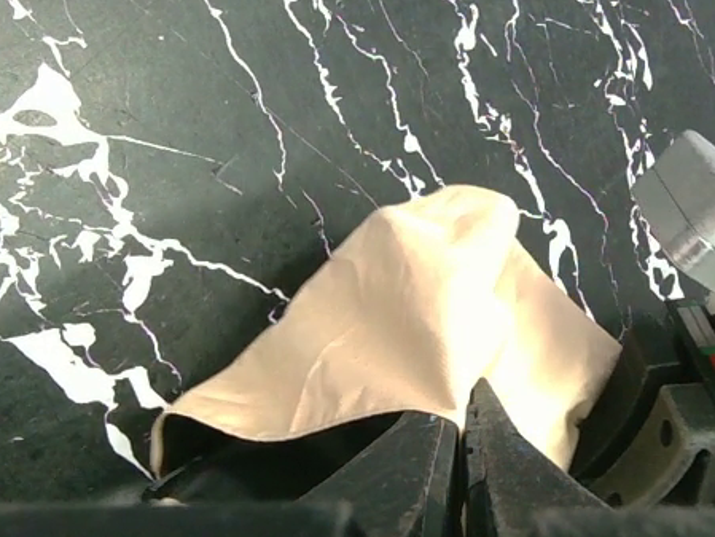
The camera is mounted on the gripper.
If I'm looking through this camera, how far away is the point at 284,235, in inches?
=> 9.5 in.
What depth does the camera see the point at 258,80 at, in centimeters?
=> 23.8 cm.
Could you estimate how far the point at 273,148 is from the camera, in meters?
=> 0.239 m.
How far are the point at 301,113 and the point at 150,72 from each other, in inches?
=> 2.0 in.
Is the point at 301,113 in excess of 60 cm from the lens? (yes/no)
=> No.
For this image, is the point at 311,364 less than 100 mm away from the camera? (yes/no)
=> No.
